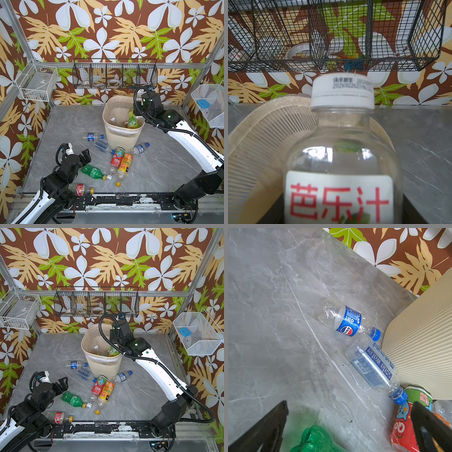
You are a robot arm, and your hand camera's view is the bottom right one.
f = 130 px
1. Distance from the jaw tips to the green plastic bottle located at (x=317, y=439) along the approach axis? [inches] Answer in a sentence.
Looking down the gripper's axis, the fingertips are behind the green plastic bottle located at (x=317, y=439) by 1.2 inches.
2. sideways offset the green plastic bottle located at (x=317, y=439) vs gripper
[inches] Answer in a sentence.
For the fingers to line up with the green plastic bottle located at (x=317, y=439), the hand should shift 1.5 inches to the left.
